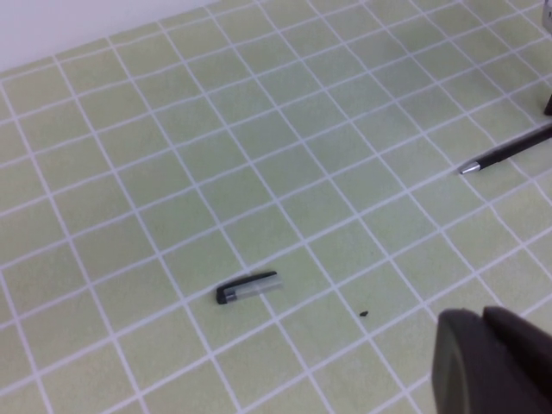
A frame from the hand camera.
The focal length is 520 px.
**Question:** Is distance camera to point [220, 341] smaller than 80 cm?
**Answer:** Yes

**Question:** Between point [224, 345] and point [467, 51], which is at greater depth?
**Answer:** Point [467, 51]

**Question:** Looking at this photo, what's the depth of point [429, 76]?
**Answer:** 49.8 cm

